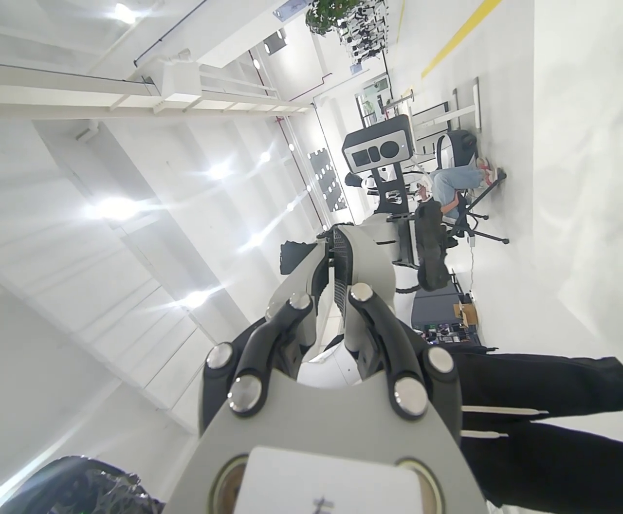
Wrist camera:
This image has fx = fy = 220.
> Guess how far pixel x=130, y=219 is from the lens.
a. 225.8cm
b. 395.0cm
b
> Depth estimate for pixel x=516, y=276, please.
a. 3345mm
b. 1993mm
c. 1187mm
b
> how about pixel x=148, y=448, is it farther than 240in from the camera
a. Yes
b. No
b
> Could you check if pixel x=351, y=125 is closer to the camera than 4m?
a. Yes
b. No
b
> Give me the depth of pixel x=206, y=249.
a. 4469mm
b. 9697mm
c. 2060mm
a
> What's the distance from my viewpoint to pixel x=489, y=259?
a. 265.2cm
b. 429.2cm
a
